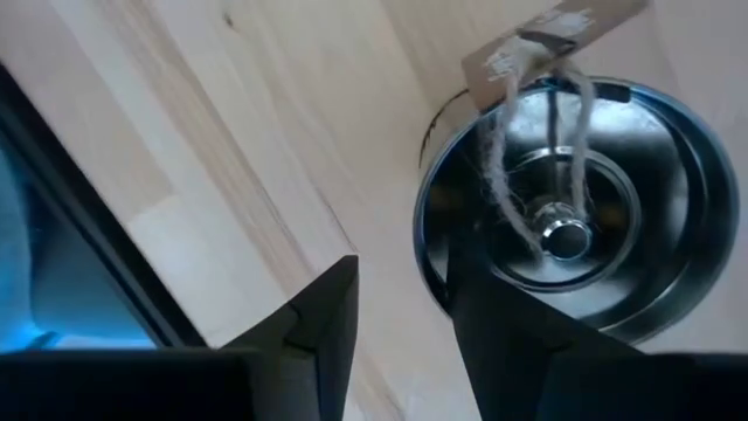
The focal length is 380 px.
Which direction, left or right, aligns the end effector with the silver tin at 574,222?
right
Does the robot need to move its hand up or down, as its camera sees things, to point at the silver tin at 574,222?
up
